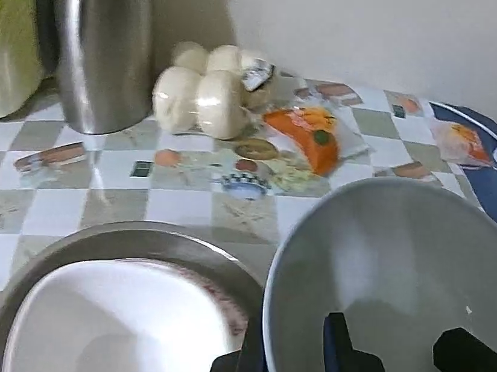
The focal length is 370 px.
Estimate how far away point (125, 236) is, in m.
0.264
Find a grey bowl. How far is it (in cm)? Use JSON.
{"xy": [398, 254], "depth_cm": 15.5}
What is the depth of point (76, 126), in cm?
38.5
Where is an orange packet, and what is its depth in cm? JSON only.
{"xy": [311, 126], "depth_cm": 41.8}
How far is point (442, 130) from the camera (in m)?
0.512
